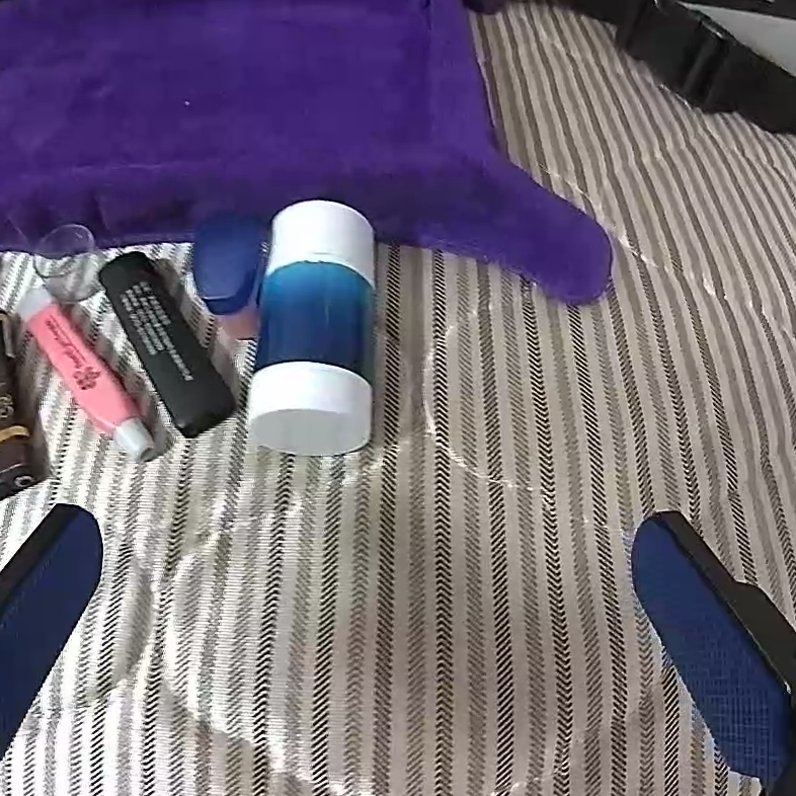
> Right or left: which direction should I push the pink tube to close its gap with the photo's centre line?
Right.
> Cutting a strip off one side of this photo to lose the pink tube but keep the blue-white bottle @ <318, 324>, which side should I cut, left or right?
Left.
